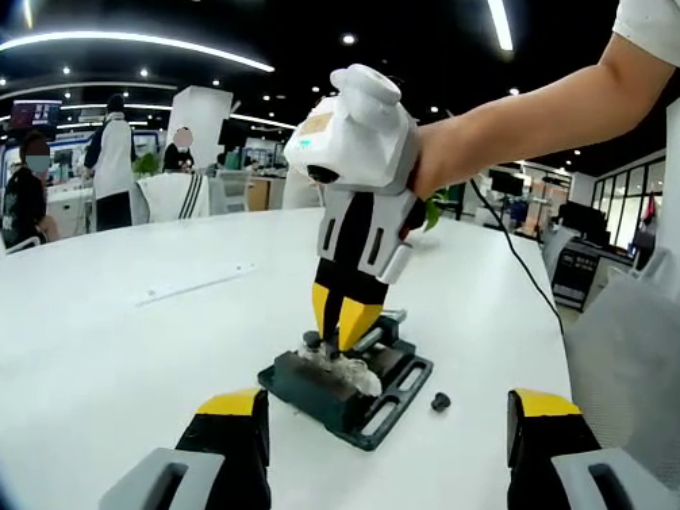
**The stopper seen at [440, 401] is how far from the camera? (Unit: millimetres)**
Roughly 237 millimetres.

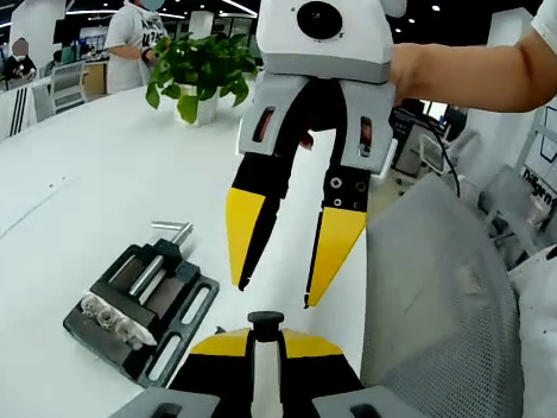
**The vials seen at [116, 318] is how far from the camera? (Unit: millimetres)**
Roughly 173 millimetres.

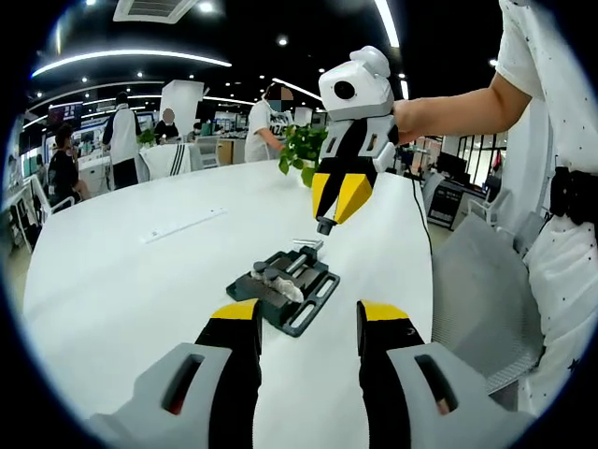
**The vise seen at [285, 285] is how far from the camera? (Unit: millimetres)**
Roughly 254 millimetres.

